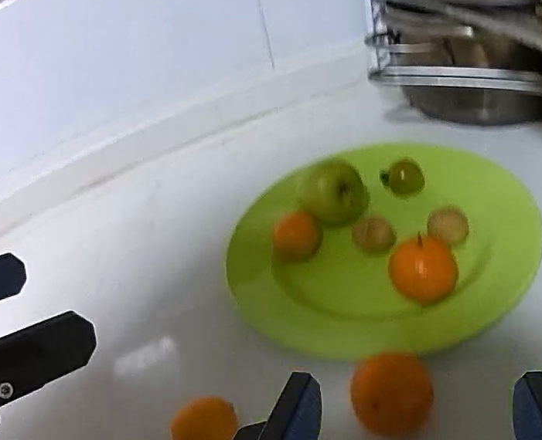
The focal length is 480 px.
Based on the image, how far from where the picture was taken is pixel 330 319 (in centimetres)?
28.3

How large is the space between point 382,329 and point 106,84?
1.397 feet

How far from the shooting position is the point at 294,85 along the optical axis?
1.847 feet

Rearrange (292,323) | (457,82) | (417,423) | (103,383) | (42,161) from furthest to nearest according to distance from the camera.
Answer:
(42,161), (457,82), (103,383), (292,323), (417,423)

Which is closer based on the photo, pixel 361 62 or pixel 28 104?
pixel 28 104

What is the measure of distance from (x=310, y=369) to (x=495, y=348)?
10.9 centimetres

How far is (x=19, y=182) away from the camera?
1.747 feet

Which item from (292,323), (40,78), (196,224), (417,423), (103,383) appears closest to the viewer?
(417,423)

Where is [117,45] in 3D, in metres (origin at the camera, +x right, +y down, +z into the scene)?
(-0.185, -0.193, 0.498)

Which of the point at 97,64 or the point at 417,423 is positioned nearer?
the point at 417,423

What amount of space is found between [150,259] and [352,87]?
1.088ft

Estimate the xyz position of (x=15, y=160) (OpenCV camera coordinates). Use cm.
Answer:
(-32.3, -7.6, 52.7)

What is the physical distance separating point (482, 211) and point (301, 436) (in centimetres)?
27.1

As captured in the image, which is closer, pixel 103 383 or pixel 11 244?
pixel 103 383

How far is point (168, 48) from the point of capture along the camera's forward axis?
0.518 m

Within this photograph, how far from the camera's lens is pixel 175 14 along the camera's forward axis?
498 millimetres

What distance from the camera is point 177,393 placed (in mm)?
285

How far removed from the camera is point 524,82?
35.4cm

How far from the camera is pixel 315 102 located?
0.569 m

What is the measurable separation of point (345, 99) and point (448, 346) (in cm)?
38.3

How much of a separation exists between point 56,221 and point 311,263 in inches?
13.36

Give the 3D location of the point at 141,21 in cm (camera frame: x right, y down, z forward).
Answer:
(-15.7, -21.8, 49.2)

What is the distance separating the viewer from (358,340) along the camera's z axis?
257mm
